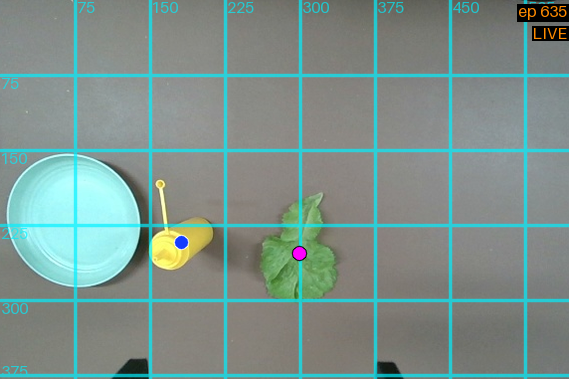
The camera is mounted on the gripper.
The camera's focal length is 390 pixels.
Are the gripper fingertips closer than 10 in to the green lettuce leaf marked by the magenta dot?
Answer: no
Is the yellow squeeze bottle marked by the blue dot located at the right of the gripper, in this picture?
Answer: no
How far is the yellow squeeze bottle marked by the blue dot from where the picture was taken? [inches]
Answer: 17.6 in
